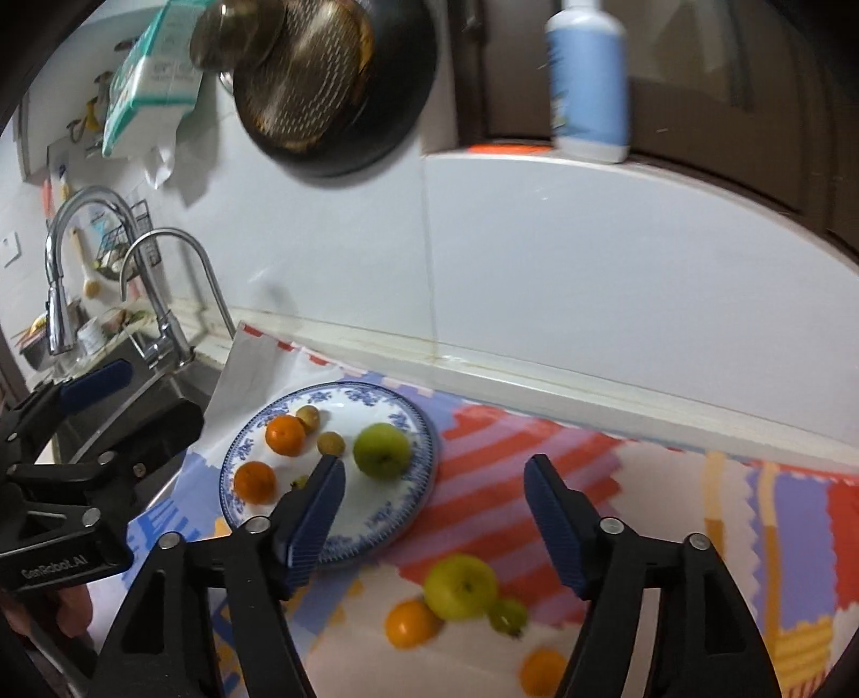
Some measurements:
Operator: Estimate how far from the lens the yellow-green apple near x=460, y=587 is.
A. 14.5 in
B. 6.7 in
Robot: B
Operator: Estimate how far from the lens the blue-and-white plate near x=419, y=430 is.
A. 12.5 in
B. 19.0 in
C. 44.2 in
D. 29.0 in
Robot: A
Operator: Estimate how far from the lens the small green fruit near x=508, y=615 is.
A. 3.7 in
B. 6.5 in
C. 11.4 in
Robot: B
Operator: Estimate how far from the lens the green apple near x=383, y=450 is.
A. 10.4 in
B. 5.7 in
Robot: A
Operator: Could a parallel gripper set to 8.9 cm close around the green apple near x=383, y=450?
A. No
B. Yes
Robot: B
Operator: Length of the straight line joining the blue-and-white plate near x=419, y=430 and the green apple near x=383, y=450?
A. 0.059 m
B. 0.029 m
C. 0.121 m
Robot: A
